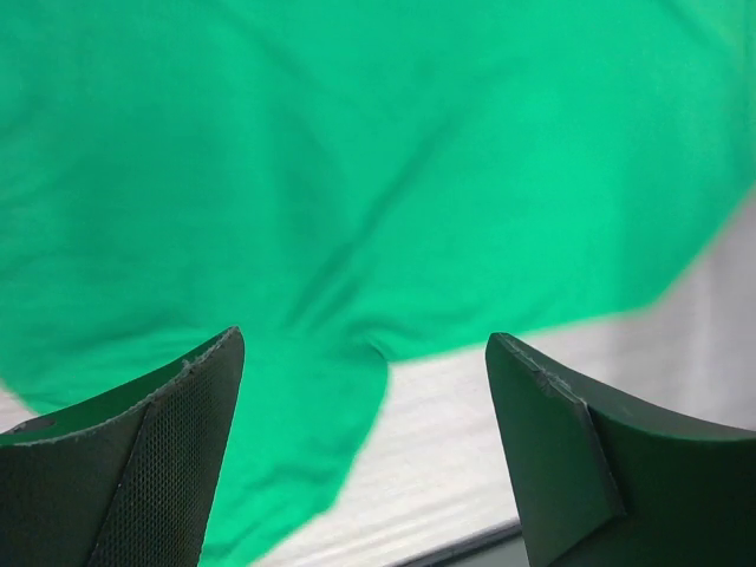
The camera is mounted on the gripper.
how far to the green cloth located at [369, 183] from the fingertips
About 6.5 inches from the green cloth located at [369, 183].

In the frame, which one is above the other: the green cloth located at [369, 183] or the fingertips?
In the frame, the green cloth located at [369, 183] is above the fingertips.

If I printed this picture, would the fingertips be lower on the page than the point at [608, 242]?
Yes.

